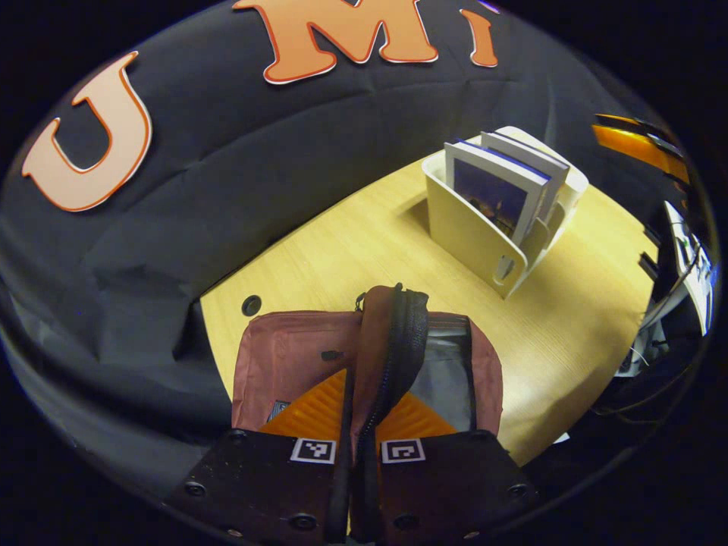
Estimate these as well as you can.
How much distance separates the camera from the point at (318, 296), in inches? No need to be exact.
19 inches
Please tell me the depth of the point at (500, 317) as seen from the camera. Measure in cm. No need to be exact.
38 centimetres
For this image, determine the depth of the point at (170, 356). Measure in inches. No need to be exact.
16 inches
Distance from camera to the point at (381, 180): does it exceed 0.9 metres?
no
